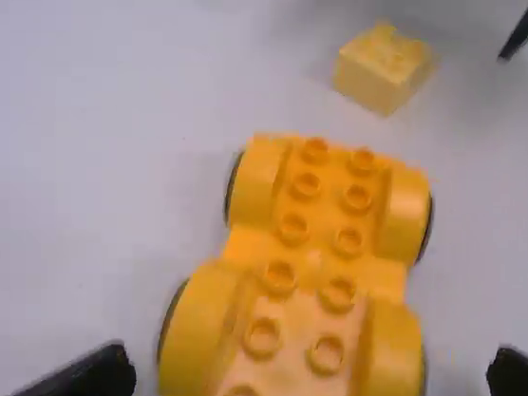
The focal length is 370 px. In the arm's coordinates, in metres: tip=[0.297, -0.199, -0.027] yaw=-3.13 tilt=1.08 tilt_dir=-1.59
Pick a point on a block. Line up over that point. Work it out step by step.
Block: at (385, 66)
Where the gripper would land: (309, 366)
Offset right in the picture ≈ 0.032 m
Offset up in the picture ≈ 0.125 m
Picture right, in the arm's axes = (cos(yaw), sin(yaw)) = (cos(-3.13), sin(-3.13)) = (-1.000, -0.012)
Picture up, in the arm's axes = (-sin(yaw), cos(yaw)) = (0.012, -1.000)
Move = offset right × picture right + offset up × picture up = 0.032 × (-1.000, -0.012) + 0.125 × (0.012, -1.000) = (-0.030, -0.125) m
Target = tip + move = (0.297, -0.199) + (-0.030, -0.125) = (0.267, -0.324) m
Length of the move = √((-0.030)² + (-0.125)²) = 0.129 m
Lined up before the move (within 0.02 m)? 0.129 ≥ 0.02, so no
